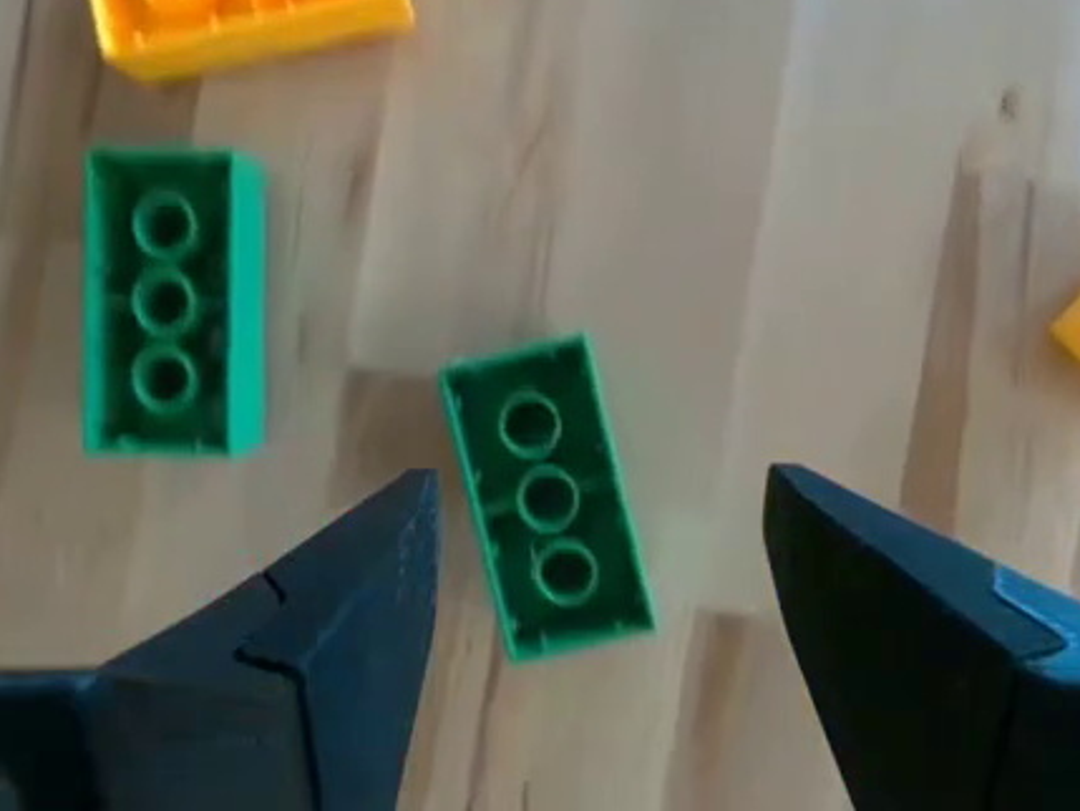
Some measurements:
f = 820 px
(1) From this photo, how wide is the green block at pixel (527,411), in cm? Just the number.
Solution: 3.2
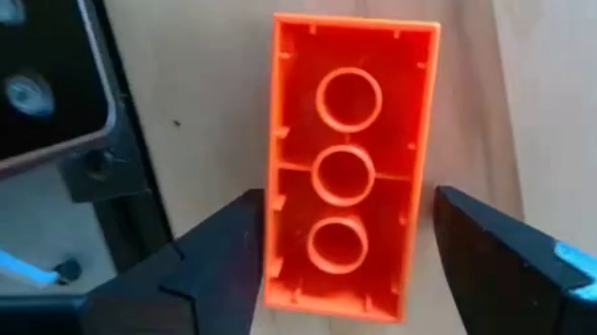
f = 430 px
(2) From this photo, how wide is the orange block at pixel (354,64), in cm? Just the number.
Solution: 3.2
